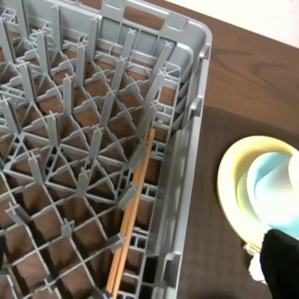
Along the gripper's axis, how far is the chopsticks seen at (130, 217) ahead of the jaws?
190 mm
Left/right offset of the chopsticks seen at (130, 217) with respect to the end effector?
3 mm to the right
